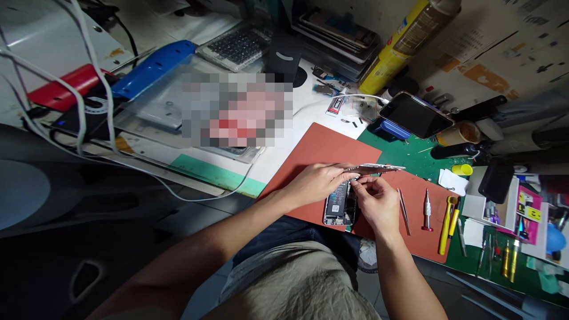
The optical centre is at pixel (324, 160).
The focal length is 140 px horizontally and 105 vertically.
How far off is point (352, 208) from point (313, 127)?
24.8 centimetres

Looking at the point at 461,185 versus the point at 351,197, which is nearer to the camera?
the point at 351,197

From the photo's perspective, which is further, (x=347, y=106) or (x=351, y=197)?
(x=347, y=106)

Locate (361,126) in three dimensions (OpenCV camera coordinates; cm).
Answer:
(9.4, -11.3, 35.6)

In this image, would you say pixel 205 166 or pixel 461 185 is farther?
pixel 461 185

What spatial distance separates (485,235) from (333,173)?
0.526 m

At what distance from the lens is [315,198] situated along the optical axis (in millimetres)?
227

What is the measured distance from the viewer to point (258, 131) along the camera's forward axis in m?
0.261

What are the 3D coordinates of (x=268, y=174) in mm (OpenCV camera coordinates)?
(-110, 38, 282)

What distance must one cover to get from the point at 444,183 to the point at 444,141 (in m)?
0.154

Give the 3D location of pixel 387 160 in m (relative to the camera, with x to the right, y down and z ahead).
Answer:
(0.158, 0.000, 0.354)

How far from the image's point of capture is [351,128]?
34.7 centimetres

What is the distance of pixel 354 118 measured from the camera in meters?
0.354

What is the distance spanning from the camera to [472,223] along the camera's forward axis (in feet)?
1.260

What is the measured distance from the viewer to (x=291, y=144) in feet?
0.982

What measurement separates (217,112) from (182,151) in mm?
113

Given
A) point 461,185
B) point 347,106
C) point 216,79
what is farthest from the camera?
point 461,185

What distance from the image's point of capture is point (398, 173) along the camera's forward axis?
1.153ft

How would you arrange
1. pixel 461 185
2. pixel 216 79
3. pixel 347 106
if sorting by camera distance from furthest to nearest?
pixel 461 185 > pixel 347 106 > pixel 216 79

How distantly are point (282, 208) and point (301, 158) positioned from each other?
131 mm

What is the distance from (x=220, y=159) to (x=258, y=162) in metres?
0.069

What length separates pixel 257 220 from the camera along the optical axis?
0.704ft

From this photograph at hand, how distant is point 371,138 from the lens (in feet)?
1.162
